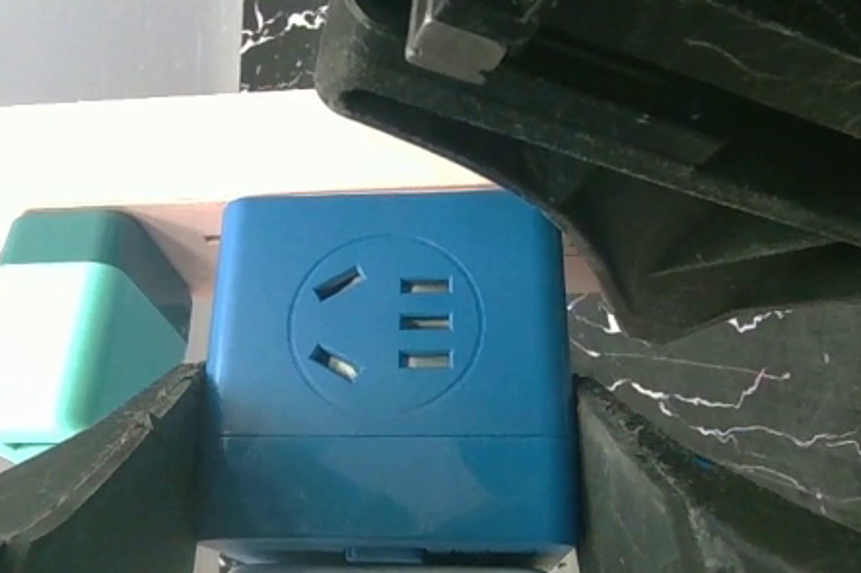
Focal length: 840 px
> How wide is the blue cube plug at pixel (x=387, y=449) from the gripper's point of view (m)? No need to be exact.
0.06
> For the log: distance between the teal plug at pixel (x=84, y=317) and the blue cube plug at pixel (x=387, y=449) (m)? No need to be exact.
0.06
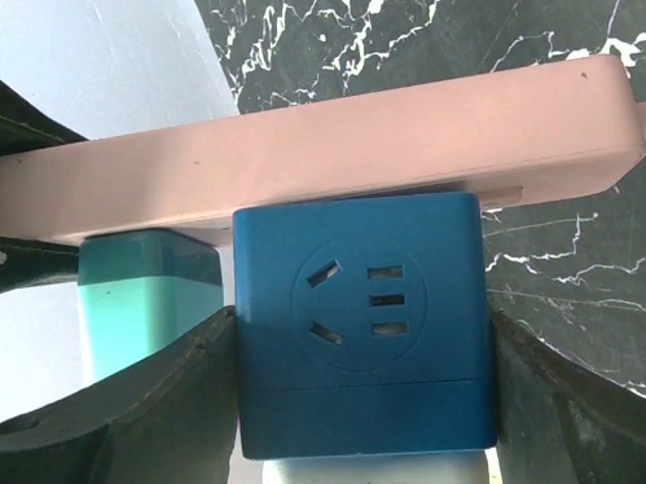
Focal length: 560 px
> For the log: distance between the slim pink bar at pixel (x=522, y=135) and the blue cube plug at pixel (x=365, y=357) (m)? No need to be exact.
0.06
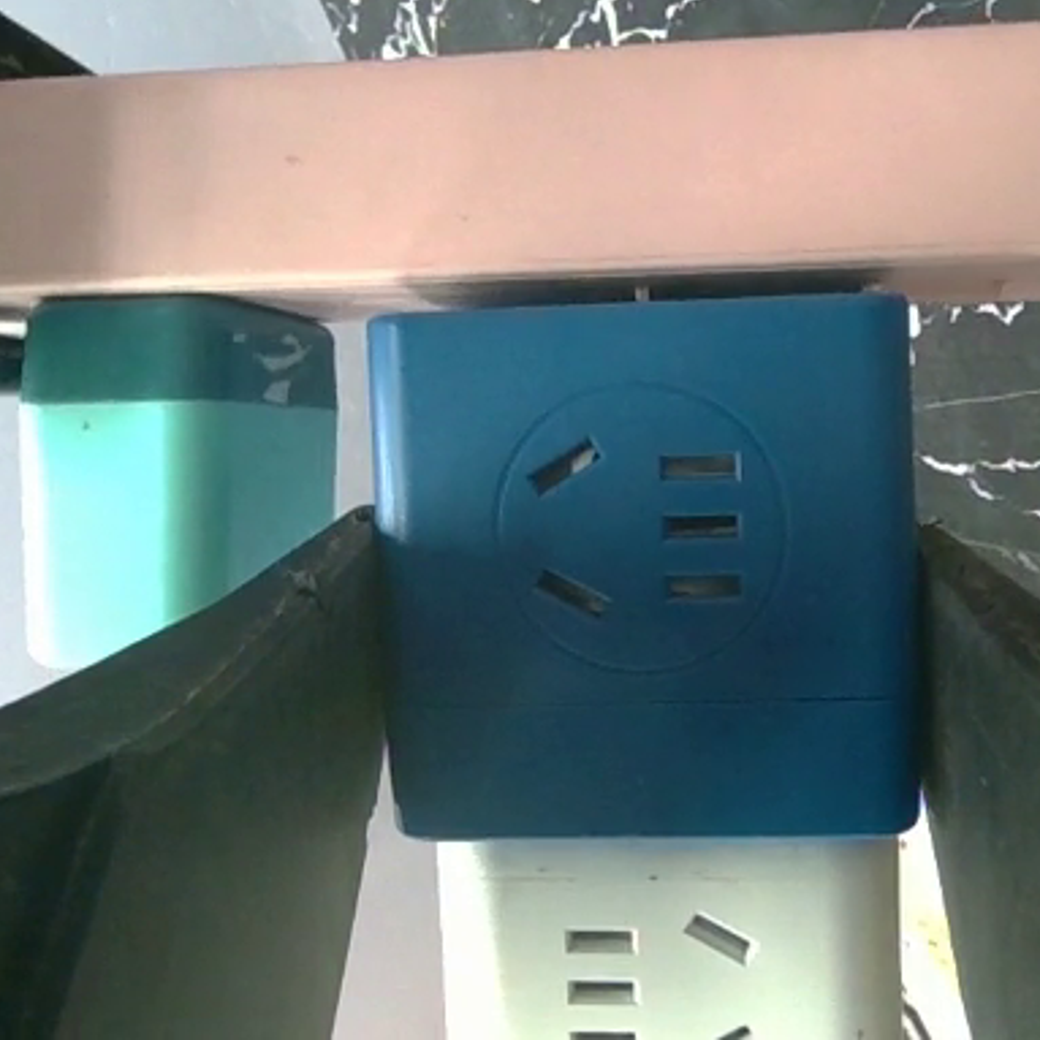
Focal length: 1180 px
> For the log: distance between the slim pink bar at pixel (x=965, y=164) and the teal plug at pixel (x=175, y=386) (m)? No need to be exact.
0.10
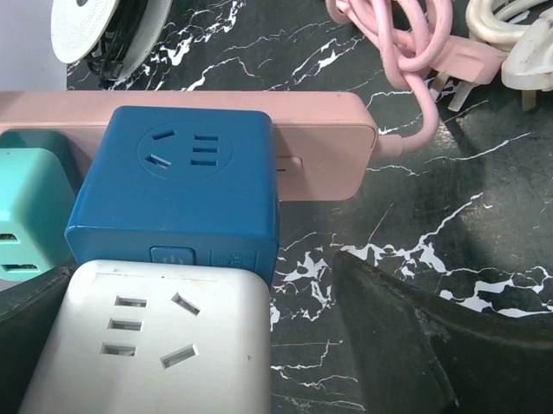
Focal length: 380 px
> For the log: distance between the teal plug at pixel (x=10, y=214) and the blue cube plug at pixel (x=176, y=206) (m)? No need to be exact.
0.06
